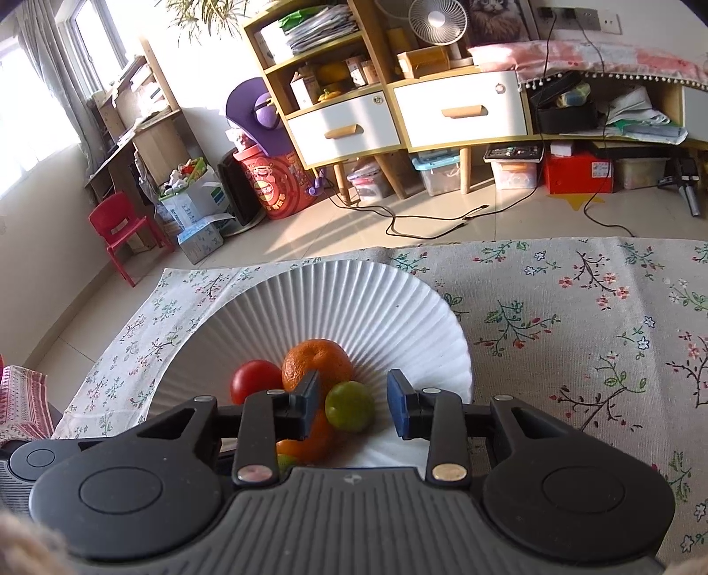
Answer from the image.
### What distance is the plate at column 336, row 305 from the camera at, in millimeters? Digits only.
226

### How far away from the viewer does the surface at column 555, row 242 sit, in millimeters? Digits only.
221

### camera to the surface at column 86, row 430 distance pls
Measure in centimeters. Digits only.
26.3

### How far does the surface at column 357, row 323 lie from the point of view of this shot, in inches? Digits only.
8.4

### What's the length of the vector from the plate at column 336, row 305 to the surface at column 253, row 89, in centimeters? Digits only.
117.2

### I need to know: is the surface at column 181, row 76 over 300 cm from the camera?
No.

